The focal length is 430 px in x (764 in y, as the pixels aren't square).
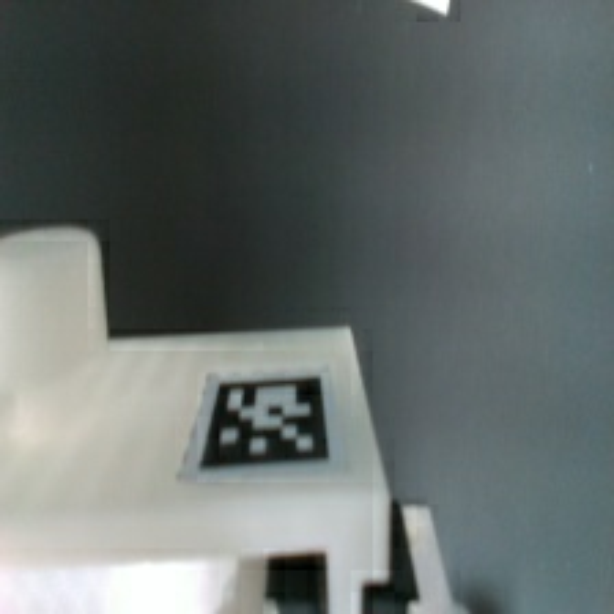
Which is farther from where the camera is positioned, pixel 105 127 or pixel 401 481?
pixel 401 481

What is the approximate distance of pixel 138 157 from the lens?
0.484 ft

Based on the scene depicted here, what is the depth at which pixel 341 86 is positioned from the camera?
0.149 m

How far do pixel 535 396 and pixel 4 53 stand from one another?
0.202m

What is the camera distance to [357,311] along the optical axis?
0.530 ft

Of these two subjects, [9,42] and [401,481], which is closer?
[9,42]

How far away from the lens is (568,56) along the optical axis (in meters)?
0.153

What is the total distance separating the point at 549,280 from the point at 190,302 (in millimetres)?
134

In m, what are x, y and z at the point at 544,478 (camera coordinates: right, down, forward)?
(0.095, 0.041, 0.178)

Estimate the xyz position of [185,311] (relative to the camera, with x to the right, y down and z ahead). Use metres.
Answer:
(-0.046, 0.002, 0.157)

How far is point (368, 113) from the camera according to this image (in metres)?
0.151

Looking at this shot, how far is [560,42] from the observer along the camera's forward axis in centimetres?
15.2

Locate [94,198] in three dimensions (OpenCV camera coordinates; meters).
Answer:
(-0.074, -0.020, 0.149)

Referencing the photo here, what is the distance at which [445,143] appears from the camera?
0.506 ft

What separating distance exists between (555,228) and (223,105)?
0.123 m

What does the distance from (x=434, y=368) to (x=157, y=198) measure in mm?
108

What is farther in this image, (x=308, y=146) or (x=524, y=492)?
(x=524, y=492)

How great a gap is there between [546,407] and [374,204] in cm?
8.5

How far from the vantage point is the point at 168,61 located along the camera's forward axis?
5.66 inches

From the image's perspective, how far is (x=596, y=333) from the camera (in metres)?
0.170

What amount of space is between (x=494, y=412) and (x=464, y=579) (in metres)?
0.043
